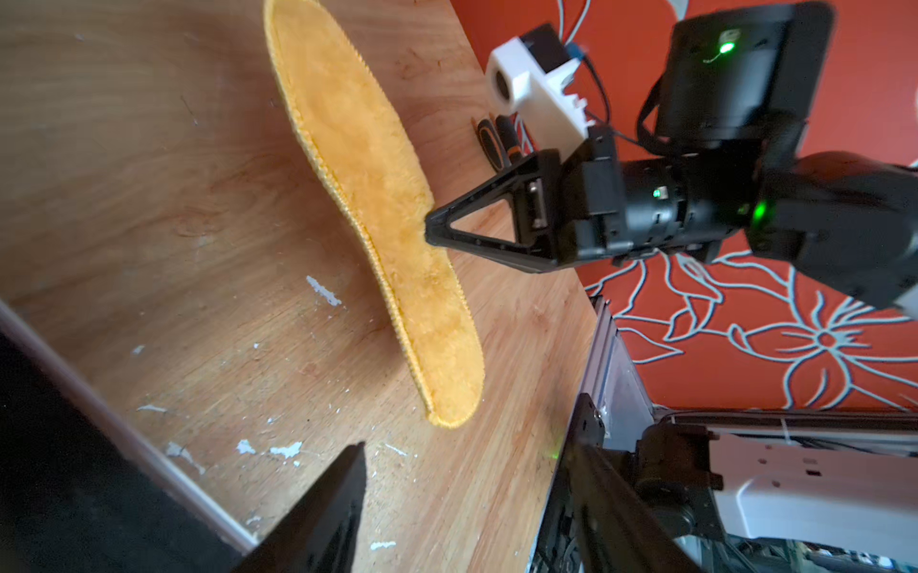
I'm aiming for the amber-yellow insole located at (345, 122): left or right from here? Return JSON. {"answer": "left"}
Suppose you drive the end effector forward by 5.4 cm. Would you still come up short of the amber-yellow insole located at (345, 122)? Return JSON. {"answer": true}
